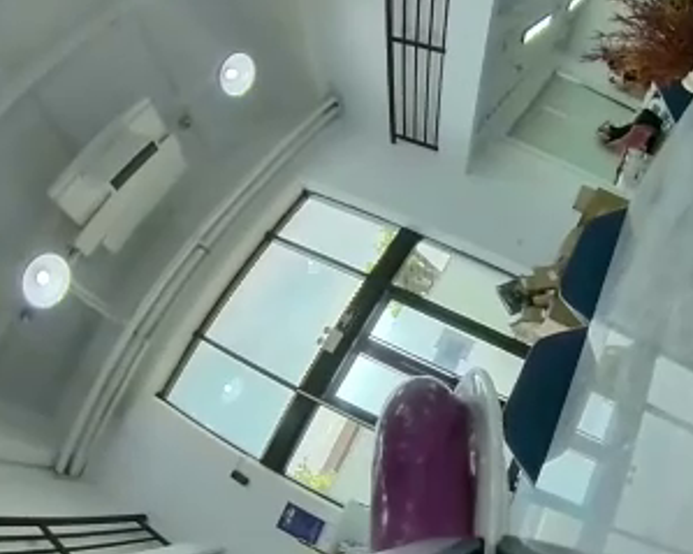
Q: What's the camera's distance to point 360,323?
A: approximately 4584 millimetres
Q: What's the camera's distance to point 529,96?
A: approximately 5594 millimetres
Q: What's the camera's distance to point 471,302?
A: approximately 4449 millimetres
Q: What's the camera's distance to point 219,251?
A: approximately 5186 millimetres
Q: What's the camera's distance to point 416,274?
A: approximately 4828 millimetres
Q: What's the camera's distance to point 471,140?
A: approximately 4848 millimetres
